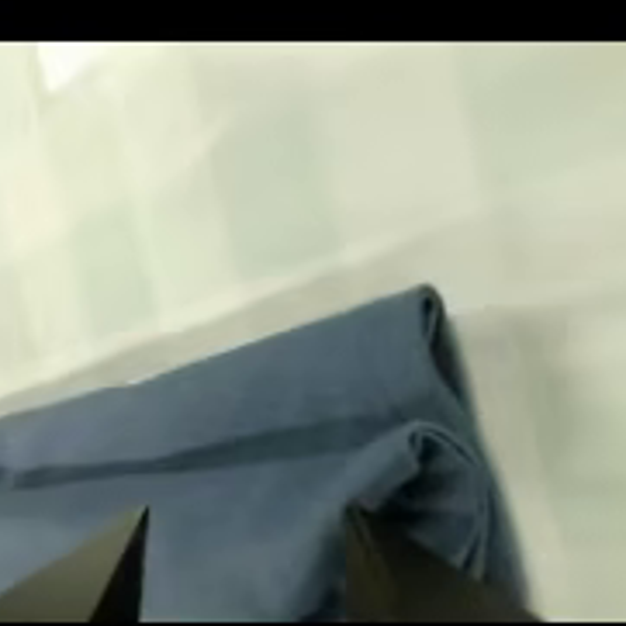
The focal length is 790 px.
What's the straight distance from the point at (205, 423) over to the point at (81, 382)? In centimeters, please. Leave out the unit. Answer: 8.8
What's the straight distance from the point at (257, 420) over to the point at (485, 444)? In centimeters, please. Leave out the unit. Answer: 6.6
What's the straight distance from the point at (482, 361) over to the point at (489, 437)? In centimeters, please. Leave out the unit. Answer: 1.9
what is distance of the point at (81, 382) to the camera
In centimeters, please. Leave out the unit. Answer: 30.3
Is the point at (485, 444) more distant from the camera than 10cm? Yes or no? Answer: Yes.
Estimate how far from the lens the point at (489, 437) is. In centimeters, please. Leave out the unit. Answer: 19.4
